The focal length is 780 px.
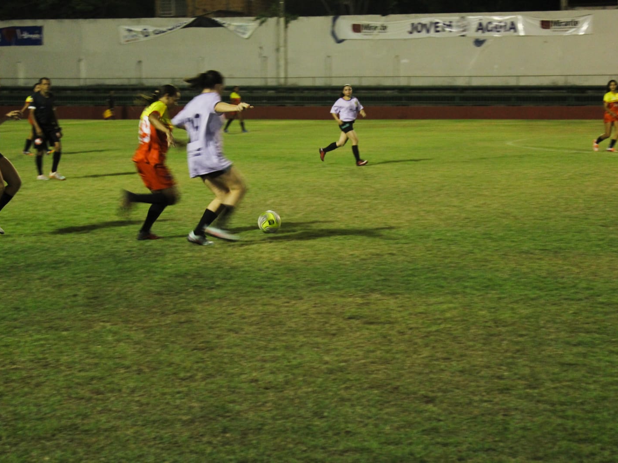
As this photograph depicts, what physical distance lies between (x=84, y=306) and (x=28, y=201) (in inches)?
274

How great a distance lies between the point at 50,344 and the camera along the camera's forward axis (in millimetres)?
5424

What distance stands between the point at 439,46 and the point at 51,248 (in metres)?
35.7

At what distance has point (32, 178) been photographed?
15942 millimetres

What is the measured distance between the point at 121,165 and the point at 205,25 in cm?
2761

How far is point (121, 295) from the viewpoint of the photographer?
22.2 ft

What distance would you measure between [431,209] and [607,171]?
6.24m

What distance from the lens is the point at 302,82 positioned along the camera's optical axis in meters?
42.9

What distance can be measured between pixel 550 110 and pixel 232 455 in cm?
3814

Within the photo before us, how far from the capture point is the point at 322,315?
6087 mm

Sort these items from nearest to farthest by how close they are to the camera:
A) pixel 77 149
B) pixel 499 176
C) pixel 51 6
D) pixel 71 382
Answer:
pixel 71 382, pixel 499 176, pixel 77 149, pixel 51 6

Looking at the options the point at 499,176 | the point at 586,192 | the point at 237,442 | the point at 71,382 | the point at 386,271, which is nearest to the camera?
the point at 237,442

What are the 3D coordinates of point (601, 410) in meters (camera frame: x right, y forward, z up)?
(1.56, 4.18, -0.96)

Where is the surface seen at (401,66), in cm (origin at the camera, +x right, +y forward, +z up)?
(498, 4201, 889)

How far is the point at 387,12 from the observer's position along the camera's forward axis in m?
46.2

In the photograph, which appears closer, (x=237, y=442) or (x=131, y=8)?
(x=237, y=442)

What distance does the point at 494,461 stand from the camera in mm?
3618

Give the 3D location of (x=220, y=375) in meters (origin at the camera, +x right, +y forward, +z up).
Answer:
(-0.54, 4.76, -0.88)

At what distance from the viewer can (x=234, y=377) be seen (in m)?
4.73

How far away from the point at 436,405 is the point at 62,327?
2.99m

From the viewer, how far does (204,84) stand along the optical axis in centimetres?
842

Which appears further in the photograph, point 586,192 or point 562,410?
point 586,192

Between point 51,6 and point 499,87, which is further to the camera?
point 51,6
